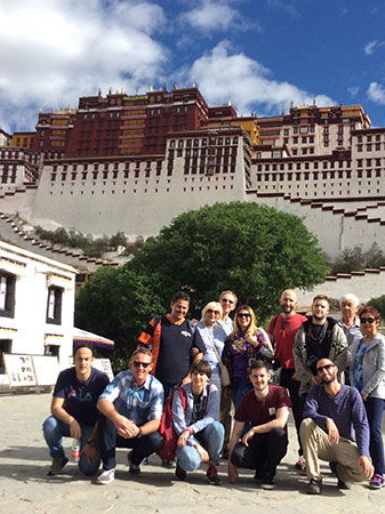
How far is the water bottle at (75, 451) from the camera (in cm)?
517.2
